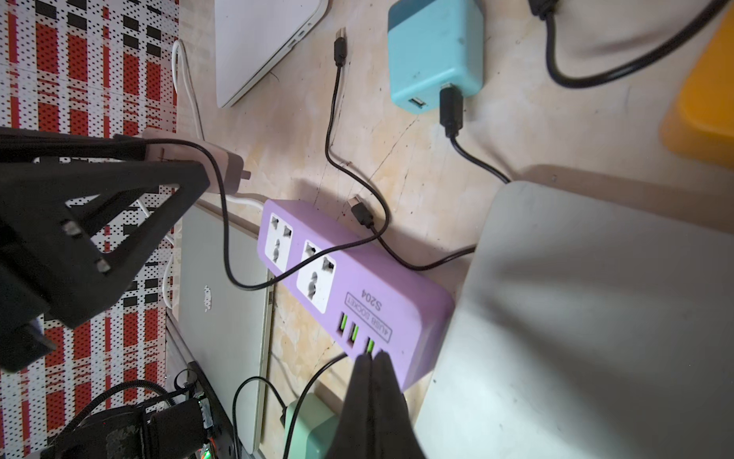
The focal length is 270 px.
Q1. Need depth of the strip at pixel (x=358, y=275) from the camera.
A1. 0.144 m

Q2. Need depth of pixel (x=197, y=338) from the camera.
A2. 0.411 m

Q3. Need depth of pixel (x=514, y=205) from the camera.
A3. 0.107 m

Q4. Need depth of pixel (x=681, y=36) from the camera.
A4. 0.061 m

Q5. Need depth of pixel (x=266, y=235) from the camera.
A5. 0.211 m

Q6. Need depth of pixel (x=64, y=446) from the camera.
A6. 0.278 m

